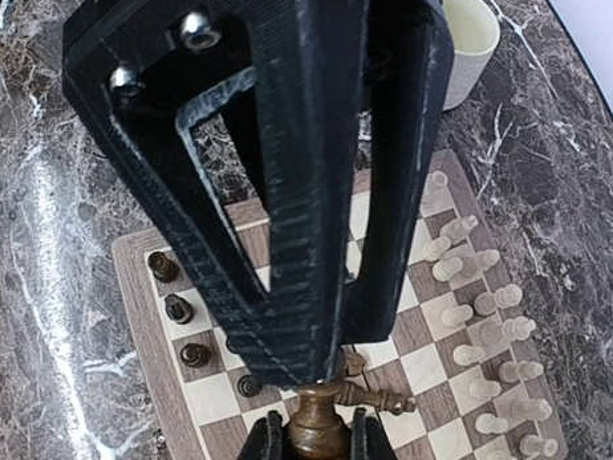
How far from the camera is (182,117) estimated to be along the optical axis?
0.092 meters

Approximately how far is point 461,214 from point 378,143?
278mm

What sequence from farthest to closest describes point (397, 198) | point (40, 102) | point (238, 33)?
1. point (40, 102)
2. point (397, 198)
3. point (238, 33)

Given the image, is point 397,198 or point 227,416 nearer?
point 397,198

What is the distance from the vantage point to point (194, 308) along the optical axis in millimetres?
303

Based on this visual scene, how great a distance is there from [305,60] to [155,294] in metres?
0.272

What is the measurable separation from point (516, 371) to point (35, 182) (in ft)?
1.338

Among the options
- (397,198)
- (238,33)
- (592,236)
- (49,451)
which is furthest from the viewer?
(592,236)

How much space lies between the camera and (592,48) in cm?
48.7

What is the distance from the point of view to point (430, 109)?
0.097 meters

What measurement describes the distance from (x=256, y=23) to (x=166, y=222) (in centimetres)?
4.2

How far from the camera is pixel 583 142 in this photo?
1.433 ft

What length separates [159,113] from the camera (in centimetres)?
8.9

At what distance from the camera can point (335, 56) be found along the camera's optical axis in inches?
2.42

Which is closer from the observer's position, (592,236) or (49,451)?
(49,451)

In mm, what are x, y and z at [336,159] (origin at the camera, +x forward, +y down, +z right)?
(66, -10, 4)

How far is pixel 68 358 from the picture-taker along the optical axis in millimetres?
300

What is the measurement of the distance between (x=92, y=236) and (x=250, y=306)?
294mm

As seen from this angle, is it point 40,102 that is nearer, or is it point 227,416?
point 227,416

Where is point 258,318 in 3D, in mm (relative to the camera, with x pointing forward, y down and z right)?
(80, 16, -9)

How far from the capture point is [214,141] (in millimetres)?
369

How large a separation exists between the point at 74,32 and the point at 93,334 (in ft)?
0.914

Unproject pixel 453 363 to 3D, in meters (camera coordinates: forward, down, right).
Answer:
(0.318, 0.101, 0.109)
